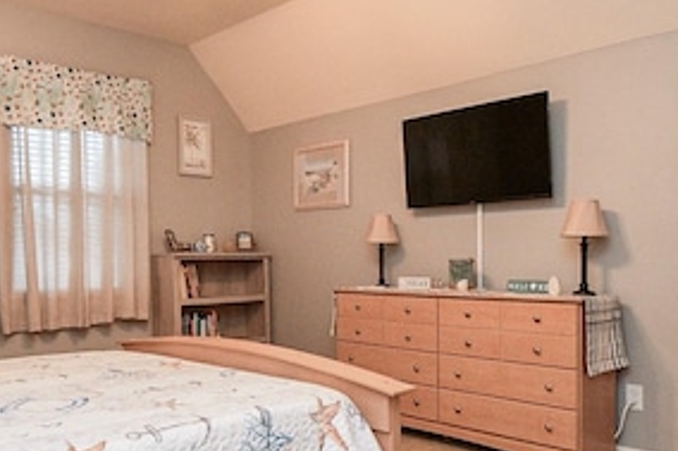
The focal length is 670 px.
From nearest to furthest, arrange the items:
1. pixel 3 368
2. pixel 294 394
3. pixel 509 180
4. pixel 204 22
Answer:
1. pixel 294 394
2. pixel 3 368
3. pixel 509 180
4. pixel 204 22

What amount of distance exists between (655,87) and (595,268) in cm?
94

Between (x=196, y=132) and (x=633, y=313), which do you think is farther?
(x=196, y=132)

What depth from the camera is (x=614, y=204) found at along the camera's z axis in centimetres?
355

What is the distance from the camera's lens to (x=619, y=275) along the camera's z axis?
3534 mm

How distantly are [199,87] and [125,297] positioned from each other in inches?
68.4

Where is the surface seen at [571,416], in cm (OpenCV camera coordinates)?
(108, 90, 321)

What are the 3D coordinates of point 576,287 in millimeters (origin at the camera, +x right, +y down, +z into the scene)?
(1239, 338, 3661)

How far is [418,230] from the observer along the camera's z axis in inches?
173

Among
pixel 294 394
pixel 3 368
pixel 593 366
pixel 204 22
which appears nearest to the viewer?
pixel 294 394

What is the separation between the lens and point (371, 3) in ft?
13.3

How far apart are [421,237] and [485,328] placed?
3.23 feet

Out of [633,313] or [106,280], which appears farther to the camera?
[106,280]

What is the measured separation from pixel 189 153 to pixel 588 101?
2770 mm

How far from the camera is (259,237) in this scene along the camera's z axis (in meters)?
5.40

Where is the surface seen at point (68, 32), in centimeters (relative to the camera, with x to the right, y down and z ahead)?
(-180, -127, 429)

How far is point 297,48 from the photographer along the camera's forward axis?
4.60m

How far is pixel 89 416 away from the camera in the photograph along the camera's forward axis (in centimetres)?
161

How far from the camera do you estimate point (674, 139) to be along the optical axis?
3379mm

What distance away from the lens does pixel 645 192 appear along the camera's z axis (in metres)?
3.45

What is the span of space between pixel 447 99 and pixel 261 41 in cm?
138

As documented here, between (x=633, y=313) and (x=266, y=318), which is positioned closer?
(x=633, y=313)

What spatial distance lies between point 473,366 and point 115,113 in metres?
2.82
